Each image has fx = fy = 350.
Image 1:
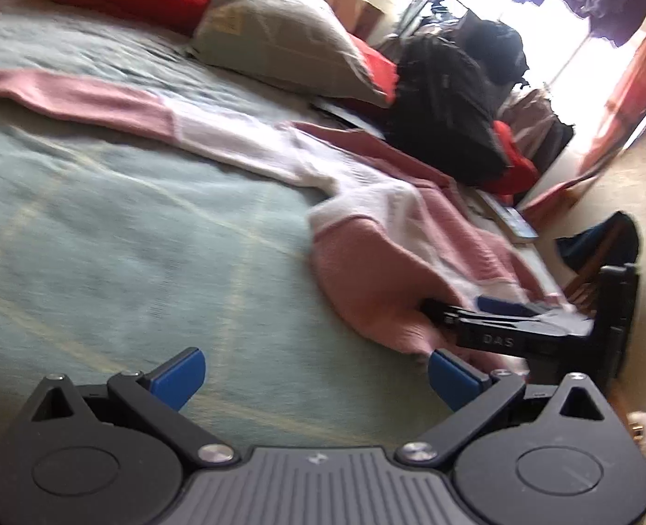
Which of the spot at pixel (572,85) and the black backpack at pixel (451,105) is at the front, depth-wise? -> The black backpack at pixel (451,105).
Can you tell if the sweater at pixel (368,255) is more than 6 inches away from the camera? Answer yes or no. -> Yes.
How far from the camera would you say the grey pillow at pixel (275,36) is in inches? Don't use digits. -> Twenty-four inches.
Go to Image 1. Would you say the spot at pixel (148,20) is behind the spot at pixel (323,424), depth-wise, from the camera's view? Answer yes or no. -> Yes.
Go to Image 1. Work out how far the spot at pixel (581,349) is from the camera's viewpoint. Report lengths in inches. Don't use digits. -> Seven inches.
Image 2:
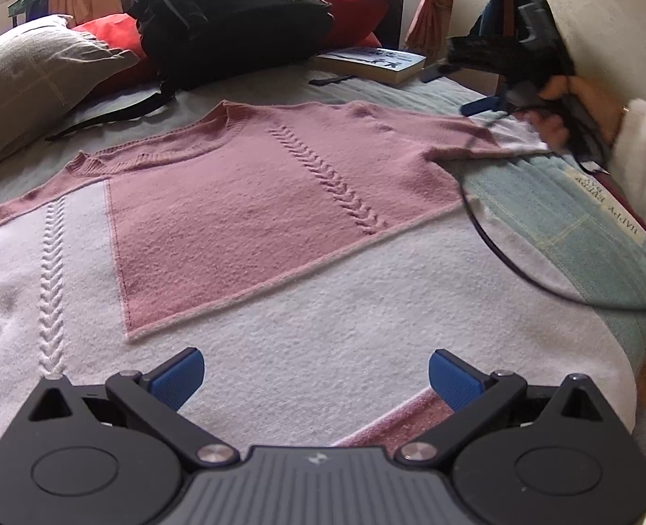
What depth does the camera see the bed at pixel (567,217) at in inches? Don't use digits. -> Twelve inches.
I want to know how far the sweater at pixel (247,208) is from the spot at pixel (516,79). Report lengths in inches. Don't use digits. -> Twelve inches.
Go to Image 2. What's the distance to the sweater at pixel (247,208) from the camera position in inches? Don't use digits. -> Ten inches.
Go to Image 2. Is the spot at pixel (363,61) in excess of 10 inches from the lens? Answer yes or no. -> Yes.
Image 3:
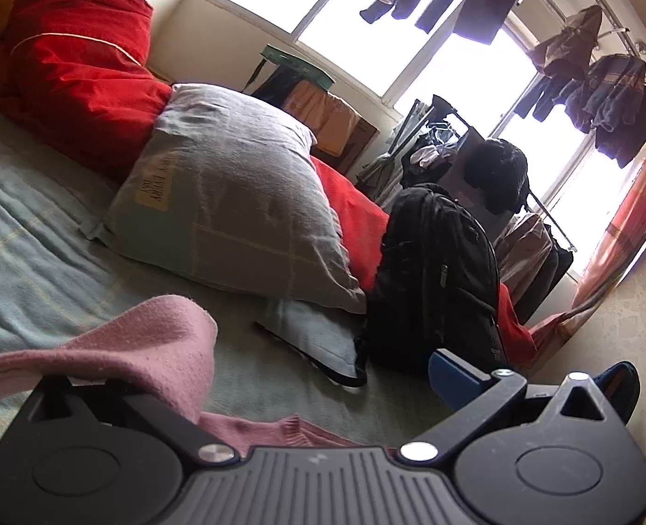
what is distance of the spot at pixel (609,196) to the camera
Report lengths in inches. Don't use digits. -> Seventy-nine inches.
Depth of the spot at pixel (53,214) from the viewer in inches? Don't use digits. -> Fifteen inches.
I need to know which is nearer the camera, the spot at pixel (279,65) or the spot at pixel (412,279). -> The spot at pixel (412,279).
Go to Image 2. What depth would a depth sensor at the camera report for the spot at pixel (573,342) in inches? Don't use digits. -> Seven inches.
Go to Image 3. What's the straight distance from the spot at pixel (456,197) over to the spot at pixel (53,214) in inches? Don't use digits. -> Sixty-nine inches.
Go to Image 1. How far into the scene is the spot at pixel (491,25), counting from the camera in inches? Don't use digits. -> Fifty-seven inches.
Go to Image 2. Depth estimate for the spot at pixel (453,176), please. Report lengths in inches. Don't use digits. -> Twelve inches.
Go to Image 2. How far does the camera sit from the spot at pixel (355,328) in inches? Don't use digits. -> Seven inches.
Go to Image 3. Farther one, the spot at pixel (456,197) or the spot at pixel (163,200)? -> The spot at pixel (456,197).
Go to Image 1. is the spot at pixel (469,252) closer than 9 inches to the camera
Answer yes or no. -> No.
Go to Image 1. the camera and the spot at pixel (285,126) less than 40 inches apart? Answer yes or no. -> Yes.
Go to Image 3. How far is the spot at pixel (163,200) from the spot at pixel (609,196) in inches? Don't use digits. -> One hundred eighteen inches.
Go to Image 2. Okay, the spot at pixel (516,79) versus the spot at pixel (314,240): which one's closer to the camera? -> The spot at pixel (314,240).
